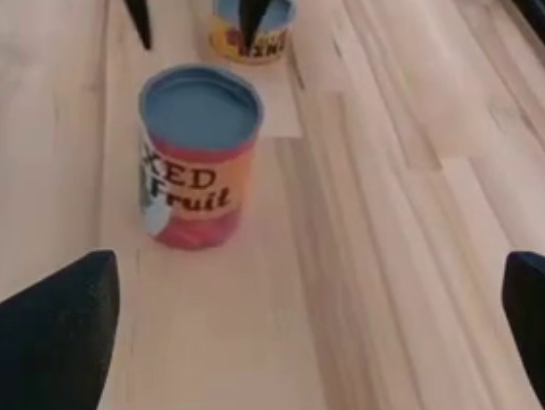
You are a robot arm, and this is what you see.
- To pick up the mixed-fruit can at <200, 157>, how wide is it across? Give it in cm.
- About 5.7 centimetres
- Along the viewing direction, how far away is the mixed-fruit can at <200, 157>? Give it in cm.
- About 31.1 centimetres
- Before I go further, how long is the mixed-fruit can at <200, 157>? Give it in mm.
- About 103 millimetres
